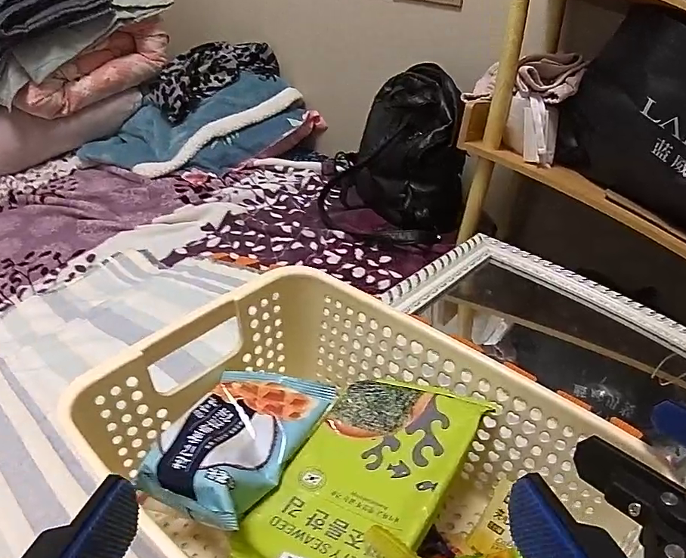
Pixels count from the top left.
less depth (the surface at (260, 58) vs the surface at (373, 330))	the surface at (373, 330)
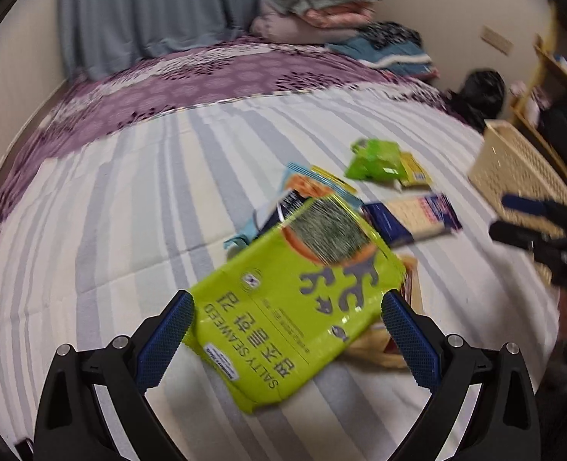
less depth (the surface at (103, 118) vs the surface at (162, 57))	the surface at (103, 118)
